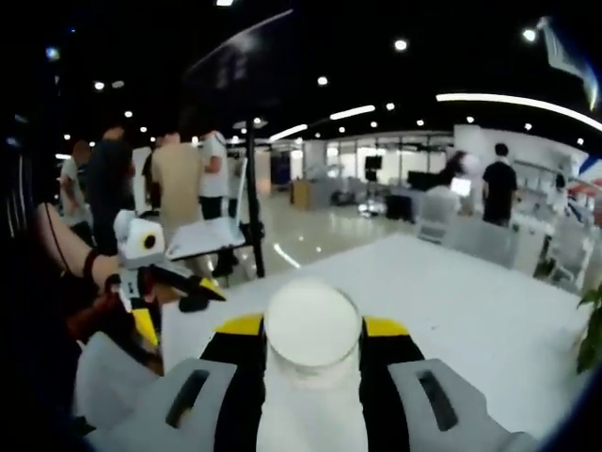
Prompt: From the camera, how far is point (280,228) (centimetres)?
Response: Depth: 398 centimetres.

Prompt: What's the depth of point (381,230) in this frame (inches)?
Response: I'd estimate 148 inches.

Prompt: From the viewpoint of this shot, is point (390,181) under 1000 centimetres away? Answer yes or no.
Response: yes

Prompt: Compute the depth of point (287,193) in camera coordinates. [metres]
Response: Looks like 5.74 metres.

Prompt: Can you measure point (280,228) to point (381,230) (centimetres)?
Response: That's roughly 200 centimetres.

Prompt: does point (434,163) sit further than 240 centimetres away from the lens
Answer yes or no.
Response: yes

